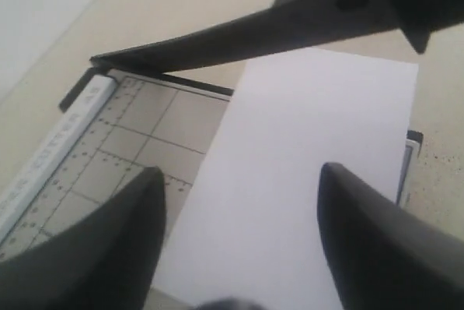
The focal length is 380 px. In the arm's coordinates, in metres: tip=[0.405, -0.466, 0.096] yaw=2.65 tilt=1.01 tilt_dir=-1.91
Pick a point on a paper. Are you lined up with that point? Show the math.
Paper: pixel (308, 107)
Where the gripper would land if lowered vertically: (284, 269)
Gap right in the picture ≈ 0.020 m
Gap up in the picture ≈ 0.092 m
Picture right, in the arm's axes = (cos(yaw), sin(yaw)) = (cos(2.65), sin(2.65)) = (-0.882, 0.472)
Picture up, in the arm's axes = (-sin(yaw), cos(yaw)) = (-0.472, -0.882)
Move = gap right * picture right + gap up * picture up = 0.020 * (-0.882, 0.472) + 0.092 * (-0.472, -0.882) = (-0.061, -0.072) m
New position = tip + move = (0.405, -0.466) + (-0.061, -0.072) = (0.344, -0.538) m
Distance to move = sqrt((-0.061)^2 + (-0.072)^2) = 0.094 m
Lined up (within 0.02 m)? 0.094 >= 0.02, so no
